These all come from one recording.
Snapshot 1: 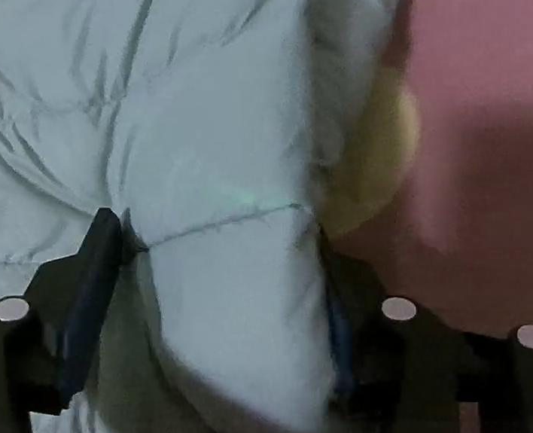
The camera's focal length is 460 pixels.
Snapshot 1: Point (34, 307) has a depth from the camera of 7.9 cm.
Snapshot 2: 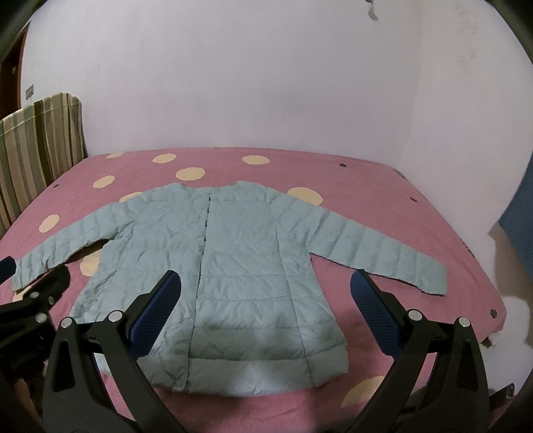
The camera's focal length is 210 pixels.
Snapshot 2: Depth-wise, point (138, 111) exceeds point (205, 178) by 11.9 cm.
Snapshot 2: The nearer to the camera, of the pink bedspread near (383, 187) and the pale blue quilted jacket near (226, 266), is the pale blue quilted jacket.
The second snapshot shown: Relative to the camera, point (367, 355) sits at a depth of 25.6 cm.
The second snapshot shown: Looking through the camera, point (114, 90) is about 70.5 cm away.
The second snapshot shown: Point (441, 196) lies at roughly 66.1 cm from the camera.
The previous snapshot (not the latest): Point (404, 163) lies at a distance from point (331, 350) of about 8.9 cm.
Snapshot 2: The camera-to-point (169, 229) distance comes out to 44.7 cm.
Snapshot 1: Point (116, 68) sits 14.4 cm from the camera.
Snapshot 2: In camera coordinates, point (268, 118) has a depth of 86.2 cm.
